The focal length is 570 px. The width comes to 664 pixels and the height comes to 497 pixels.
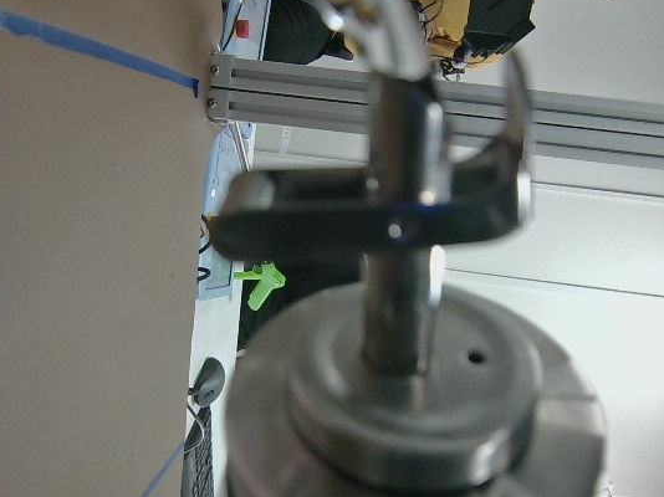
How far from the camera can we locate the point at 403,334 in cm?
14.0

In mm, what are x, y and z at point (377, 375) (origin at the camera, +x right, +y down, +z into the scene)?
(11, 32, 145)

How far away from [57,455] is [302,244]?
13.19 inches

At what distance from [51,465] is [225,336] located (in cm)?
88.7

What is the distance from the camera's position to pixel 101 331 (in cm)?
42.3

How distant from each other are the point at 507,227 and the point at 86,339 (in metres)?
0.35

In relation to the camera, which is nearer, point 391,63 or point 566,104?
point 391,63

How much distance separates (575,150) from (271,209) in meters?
0.50

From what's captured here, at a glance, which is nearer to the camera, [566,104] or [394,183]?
[394,183]

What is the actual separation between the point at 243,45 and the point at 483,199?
93.6 centimetres

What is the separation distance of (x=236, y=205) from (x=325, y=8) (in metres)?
0.05

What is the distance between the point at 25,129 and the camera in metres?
0.30

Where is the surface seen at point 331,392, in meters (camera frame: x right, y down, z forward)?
(0.000, 0.035, 0.141)

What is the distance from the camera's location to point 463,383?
143 millimetres

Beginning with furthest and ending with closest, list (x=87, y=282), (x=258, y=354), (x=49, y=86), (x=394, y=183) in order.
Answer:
(x=87, y=282) > (x=49, y=86) > (x=258, y=354) > (x=394, y=183)

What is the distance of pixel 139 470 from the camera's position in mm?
543

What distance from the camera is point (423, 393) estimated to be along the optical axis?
0.14m

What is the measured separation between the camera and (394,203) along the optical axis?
126mm

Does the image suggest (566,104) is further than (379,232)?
Yes

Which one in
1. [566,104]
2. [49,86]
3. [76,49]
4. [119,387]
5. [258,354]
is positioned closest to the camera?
[258,354]

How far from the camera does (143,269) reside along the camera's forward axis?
0.49 meters

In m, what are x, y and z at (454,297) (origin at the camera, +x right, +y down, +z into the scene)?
(0.036, 0.014, 0.169)

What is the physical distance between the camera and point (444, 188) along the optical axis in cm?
12.6
